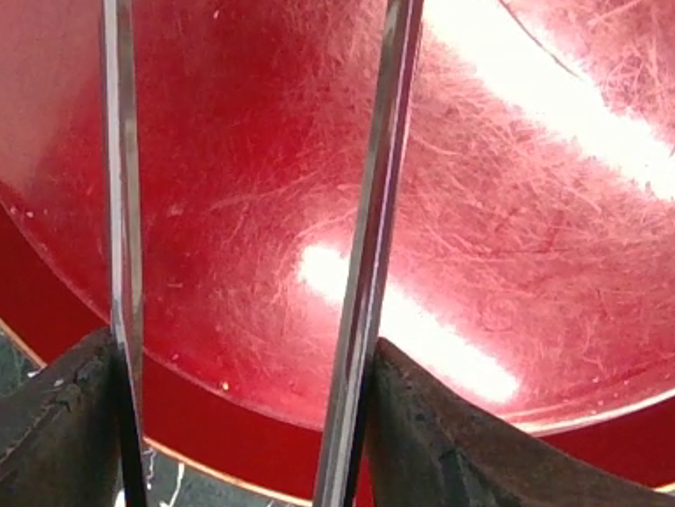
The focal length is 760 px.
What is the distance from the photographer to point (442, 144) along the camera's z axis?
20.6 centimetres

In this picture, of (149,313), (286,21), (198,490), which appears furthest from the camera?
(198,490)

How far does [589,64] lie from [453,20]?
0.037 metres

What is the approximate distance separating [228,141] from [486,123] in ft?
0.223

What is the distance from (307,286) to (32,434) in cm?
13.3

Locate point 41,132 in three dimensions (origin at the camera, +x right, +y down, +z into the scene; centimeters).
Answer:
(-8.0, -3.3, 19.8)

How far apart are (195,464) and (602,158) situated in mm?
137

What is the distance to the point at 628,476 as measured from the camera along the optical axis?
22.2cm

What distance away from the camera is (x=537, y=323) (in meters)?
0.225

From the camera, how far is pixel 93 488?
11.3 cm

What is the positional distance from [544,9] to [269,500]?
0.550ft

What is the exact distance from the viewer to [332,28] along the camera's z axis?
19.4 centimetres

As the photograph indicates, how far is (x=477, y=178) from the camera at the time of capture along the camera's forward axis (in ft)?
0.688

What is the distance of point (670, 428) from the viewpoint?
22.7 cm

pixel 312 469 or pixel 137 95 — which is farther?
pixel 312 469

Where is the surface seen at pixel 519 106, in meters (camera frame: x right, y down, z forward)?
(0.047, -0.038, 0.204)

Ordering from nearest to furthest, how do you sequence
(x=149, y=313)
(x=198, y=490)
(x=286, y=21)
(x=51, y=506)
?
(x=51, y=506), (x=286, y=21), (x=149, y=313), (x=198, y=490)

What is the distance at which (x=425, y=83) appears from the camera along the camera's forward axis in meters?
0.200

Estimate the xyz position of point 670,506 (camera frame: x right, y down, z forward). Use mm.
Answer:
(29, 22, 69)

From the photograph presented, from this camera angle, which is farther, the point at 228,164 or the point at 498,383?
the point at 498,383

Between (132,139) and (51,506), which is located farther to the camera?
(132,139)

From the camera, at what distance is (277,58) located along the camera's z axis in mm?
195
